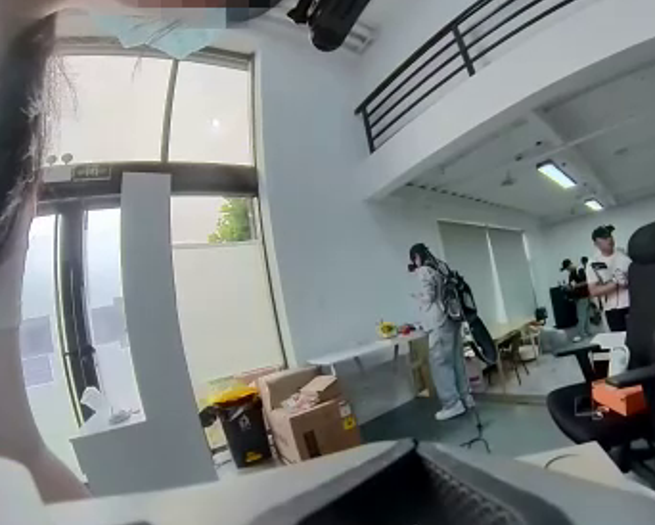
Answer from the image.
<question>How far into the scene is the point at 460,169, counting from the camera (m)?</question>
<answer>Approx. 3.30 meters</answer>
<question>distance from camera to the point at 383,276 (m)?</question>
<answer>Approx. 3.22 meters</answer>
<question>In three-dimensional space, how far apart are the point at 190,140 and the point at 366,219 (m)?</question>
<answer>Approx. 2.04 meters</answer>
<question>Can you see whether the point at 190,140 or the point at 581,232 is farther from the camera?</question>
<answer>The point at 581,232</answer>
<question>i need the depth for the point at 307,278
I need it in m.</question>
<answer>Approx. 2.84 meters</answer>
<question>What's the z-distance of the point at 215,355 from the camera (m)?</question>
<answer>Approx. 2.65 meters</answer>
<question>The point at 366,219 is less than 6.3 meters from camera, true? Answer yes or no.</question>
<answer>Yes</answer>
